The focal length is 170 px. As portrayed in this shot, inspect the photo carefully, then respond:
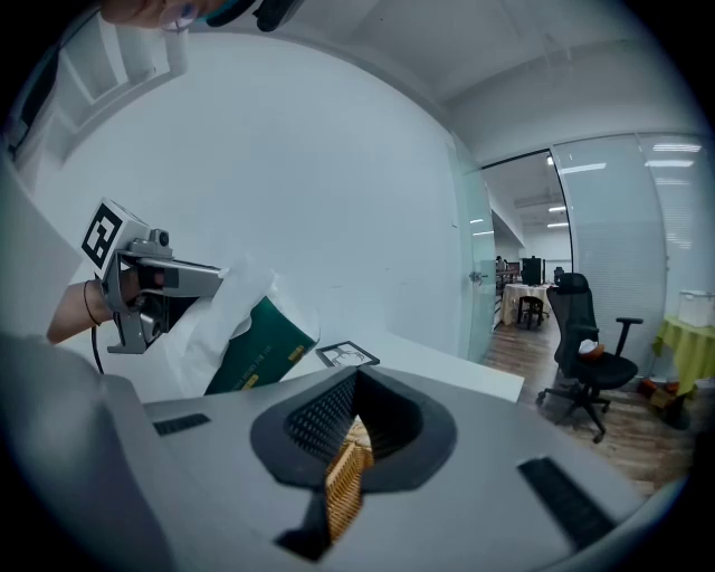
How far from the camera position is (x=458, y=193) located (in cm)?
120.0

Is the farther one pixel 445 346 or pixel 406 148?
pixel 445 346

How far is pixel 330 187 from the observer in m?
0.611

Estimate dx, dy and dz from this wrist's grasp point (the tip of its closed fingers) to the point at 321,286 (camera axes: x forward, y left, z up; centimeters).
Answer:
(50.0, 13.0, 3.9)

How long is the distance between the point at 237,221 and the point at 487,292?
192.4 centimetres

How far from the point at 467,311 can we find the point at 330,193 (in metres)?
1.309

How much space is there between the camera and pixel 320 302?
1.990 feet

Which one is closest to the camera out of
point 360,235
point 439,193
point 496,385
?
point 496,385

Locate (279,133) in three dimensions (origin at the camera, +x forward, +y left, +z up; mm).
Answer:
(485, 302, 573)

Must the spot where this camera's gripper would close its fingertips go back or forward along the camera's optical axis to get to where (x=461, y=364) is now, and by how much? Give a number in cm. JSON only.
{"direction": "forward", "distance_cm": 34.8}

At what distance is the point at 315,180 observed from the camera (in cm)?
57.7

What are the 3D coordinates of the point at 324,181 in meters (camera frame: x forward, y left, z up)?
(0.598, 0.134, 0.398)

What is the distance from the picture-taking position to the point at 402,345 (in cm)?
62.8

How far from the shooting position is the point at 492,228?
4.949ft

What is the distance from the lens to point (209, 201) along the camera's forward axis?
0.389 metres

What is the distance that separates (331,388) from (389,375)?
0.036 meters

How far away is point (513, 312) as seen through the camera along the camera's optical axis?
215.1 cm

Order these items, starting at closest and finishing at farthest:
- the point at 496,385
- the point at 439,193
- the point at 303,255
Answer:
the point at 496,385, the point at 303,255, the point at 439,193

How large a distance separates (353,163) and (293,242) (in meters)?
0.463

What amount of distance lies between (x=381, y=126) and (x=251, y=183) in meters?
0.804

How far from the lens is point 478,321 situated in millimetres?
1307

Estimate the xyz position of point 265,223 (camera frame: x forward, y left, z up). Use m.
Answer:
(0.492, 0.303, 0.191)

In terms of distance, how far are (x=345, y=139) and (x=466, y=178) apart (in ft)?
4.088

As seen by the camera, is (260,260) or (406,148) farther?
(406,148)

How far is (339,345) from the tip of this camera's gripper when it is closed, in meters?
0.555

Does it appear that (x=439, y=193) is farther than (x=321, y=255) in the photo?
Yes

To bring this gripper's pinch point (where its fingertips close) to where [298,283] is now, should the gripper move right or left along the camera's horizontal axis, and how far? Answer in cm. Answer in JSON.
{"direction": "left", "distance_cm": 19.9}
